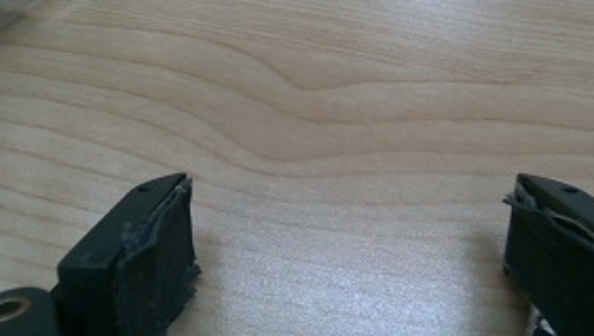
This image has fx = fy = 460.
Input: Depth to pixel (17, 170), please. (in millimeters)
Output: 127 millimeters
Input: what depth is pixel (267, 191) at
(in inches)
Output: 4.8 inches
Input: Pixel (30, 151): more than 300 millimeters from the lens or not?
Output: nope
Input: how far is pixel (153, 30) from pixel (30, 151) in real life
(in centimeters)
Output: 5.3 centimeters
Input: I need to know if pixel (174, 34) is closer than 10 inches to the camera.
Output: yep
